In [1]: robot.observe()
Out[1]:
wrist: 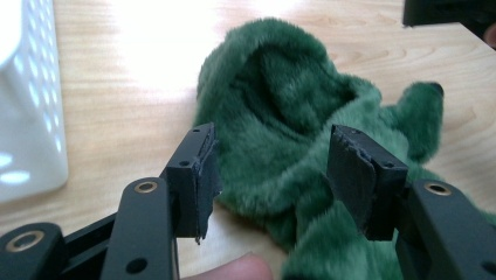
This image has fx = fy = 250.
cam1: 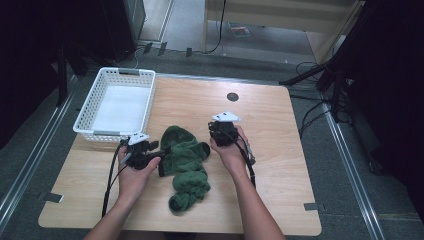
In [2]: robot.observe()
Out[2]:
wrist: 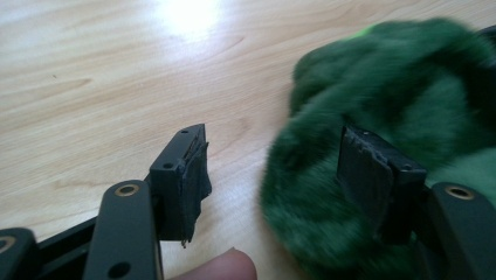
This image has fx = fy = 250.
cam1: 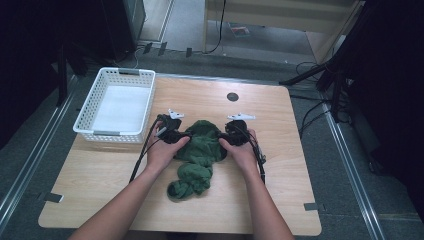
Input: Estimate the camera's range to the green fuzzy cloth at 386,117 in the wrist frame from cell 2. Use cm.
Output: Seen from the camera, the green fuzzy cloth at 386,117 in the wrist frame from cell 2 lies at a depth of 10.3 cm.
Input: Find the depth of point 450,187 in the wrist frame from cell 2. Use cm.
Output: From the lens, point 450,187 in the wrist frame from cell 2 is about 6.5 cm away.
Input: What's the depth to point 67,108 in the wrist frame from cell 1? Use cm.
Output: Along the camera's viewing axis, point 67,108 in the wrist frame from cell 1 is 14.6 cm out.
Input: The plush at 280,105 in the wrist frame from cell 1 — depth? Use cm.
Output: The depth at the plush at 280,105 in the wrist frame from cell 1 is 15.6 cm.
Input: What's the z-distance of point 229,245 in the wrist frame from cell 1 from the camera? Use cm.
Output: Along the camera's viewing axis, point 229,245 in the wrist frame from cell 1 is 12.8 cm out.
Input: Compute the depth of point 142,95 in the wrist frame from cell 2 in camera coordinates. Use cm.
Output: The estimated depth of point 142,95 in the wrist frame from cell 2 from the camera is 14.6 cm.
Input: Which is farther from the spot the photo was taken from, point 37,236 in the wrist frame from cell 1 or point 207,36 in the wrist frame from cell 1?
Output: In terms of distance to the camera, between point 37,236 in the wrist frame from cell 1 and point 207,36 in the wrist frame from cell 1 the larger belongs to point 207,36 in the wrist frame from cell 1.
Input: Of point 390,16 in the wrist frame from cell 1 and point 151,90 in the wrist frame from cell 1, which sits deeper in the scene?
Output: Between point 151,90 in the wrist frame from cell 1 and point 390,16 in the wrist frame from cell 1, the one that lies farther from the camera is point 390,16 in the wrist frame from cell 1.
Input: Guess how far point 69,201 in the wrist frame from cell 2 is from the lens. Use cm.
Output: The distance between the lens and point 69,201 in the wrist frame from cell 2 is 11.5 cm.
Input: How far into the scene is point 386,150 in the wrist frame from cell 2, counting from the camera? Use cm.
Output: Measured from the camera, point 386,150 in the wrist frame from cell 2 is 7.7 cm away.
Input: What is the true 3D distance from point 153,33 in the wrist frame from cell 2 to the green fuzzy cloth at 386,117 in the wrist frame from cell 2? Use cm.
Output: Measured point to point, point 153,33 in the wrist frame from cell 2 and the green fuzzy cloth at 386,117 in the wrist frame from cell 2 are 15.1 cm apart.
